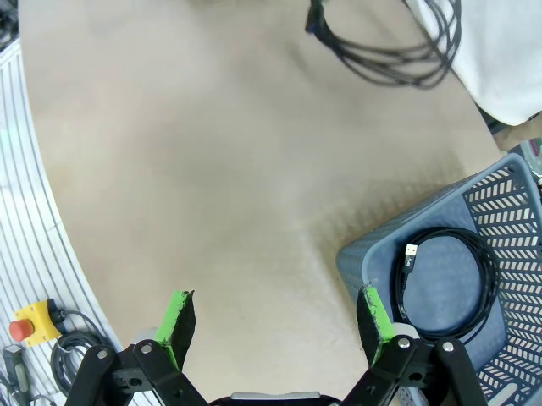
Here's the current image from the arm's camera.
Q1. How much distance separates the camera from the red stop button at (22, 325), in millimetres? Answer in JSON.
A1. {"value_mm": 375}

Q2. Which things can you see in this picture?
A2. I can see coiled black cables, a plastic basket, a red button on a yellow housing, a white item at the top right, and two gripper fingers with green tips.

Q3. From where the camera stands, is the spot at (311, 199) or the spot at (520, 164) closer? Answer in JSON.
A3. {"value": "spot at (520, 164)"}

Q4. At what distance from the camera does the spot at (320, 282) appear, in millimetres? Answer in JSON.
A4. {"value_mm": 347}

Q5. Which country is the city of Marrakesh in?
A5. Morocco

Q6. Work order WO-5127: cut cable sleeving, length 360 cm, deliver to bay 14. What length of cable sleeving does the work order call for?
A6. 360 cm

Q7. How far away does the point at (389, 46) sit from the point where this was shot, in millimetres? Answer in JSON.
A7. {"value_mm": 376}

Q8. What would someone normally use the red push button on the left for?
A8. It is normally pressed to stop a machine quickly in an emergency.

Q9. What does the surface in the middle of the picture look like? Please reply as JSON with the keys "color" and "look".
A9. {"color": "beige", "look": "smooth and plain"}

